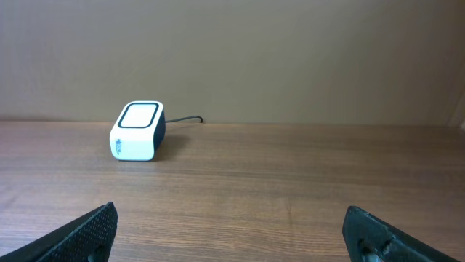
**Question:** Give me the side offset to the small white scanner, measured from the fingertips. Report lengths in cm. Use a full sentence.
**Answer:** The lateral move that lines the hand up with the small white scanner is 18.5 cm to the left.

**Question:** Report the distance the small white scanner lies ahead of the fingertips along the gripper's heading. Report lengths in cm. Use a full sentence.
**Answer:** In the pointing direction, the distance still to close between the jaws and the small white scanner is 35.1 cm.

